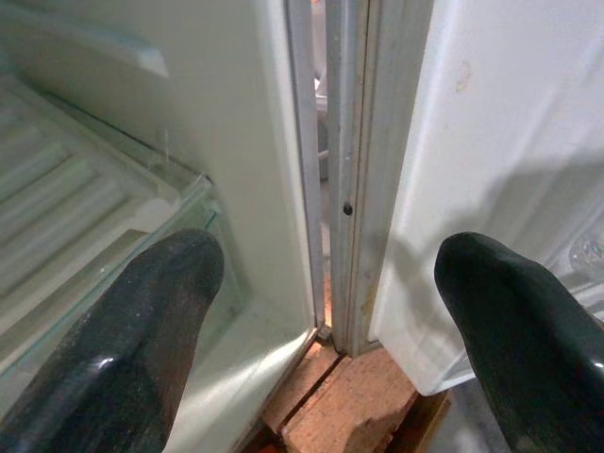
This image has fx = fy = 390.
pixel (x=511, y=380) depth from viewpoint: 7.1 cm
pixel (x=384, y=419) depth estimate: 47.1 cm
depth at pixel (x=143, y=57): 23.2 cm
